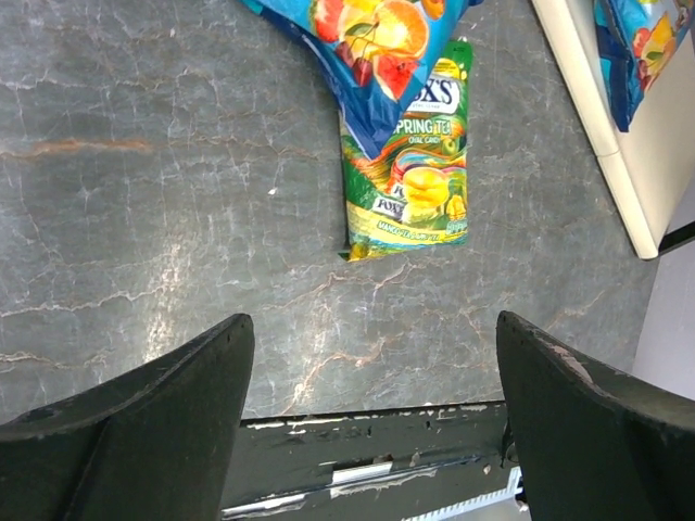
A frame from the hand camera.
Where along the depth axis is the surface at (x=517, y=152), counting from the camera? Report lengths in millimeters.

467 millimeters

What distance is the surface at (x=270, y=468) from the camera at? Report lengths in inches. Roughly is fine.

14 inches

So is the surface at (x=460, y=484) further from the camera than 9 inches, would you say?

Yep

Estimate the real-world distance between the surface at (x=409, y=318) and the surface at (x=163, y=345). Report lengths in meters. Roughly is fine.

0.21 meters

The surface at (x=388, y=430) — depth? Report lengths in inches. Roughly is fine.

17 inches

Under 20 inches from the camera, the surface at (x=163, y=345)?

Yep

